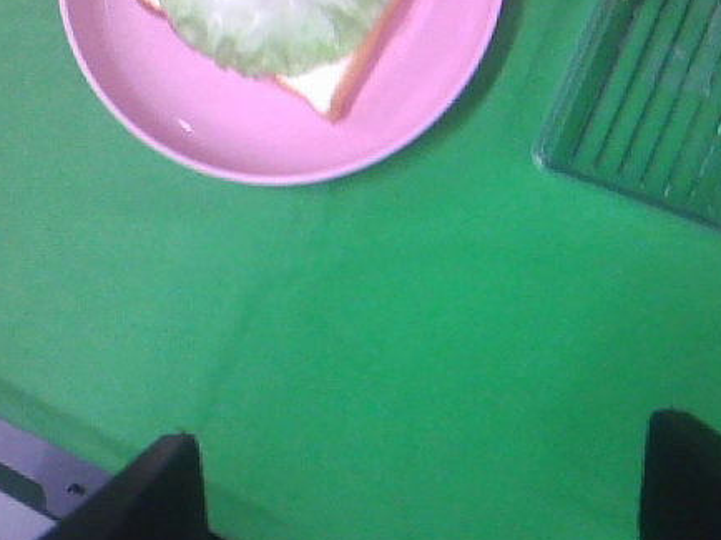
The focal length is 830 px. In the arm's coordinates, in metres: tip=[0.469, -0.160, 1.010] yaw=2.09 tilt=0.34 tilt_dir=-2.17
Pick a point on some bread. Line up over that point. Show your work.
Bread: pixel (328, 85)
Where the gripper would land: (482, 303)
Gap right in the image ≈ -0.071 m
Gap up in the image ≈ 0.099 m
Image right, in the arm's axes = (cos(yaw), sin(yaw)) = (cos(2.09), sin(2.09)) = (-0.496, 0.868)
Image up, in the arm's axes = (-sin(yaw), cos(yaw)) = (-0.868, -0.496)
Move = gap right × image right + gap up × image up = -0.071 × (-0.496, 0.868) + 0.099 × (-0.868, -0.496) = (-0.051, -0.111) m
Target = tip + move = (0.469, -0.160) + (-0.051, -0.111) = (0.418, -0.271) m
Distance to move = √((-0.051)² + (-0.111)²) = 0.122 m
Lined up before the move (within 0.02 m)? 0.122 ≥ 0.02, so no
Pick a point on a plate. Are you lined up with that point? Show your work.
Plate: pixel (225, 123)
Where the gripper would land: (482, 303)
Gap right in the image ≈ -0.124 m
Gap up in the image ≈ 0.083 m
Image right, in the arm's axes = (cos(yaw), sin(yaw)) = (cos(2.09), sin(2.09)) = (-0.496, 0.868)
Image up, in the arm's axes = (-sin(yaw), cos(yaw)) = (-0.868, -0.496)
Move = gap right × image right + gap up × image up = -0.124 × (-0.496, 0.868) + 0.083 × (-0.868, -0.496) = (-0.011, -0.149) m
Target = tip + move = (0.469, -0.160) + (-0.011, -0.149) = (0.458, -0.309) m
Distance to move = √((-0.011)² + (-0.149)²) = 0.149 m
Lined up (within 0.02 m)? 0.149 ≥ 0.02, so no
